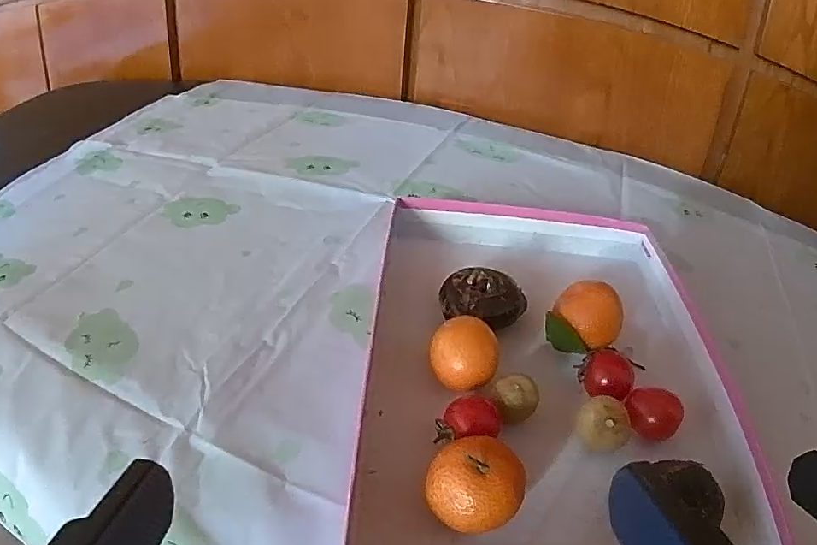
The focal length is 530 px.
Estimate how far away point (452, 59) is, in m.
0.574
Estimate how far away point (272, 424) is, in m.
0.245
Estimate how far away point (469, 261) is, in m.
0.354
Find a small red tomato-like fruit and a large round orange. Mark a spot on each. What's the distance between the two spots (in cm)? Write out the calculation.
Small red tomato-like fruit: pixel (652, 408), depth: about 23.4 cm
Large round orange: pixel (477, 478), depth: about 18.8 cm
Offset in the image plane: about 9.8 cm
Depth offset = 23.4 - 18.8 = 4.6 cm
Straight-line distance = sqrt(offset in the image plane^2 + depth offset^2) = sqrt(9.8^2 + 4.6^2) = 10.8 cm
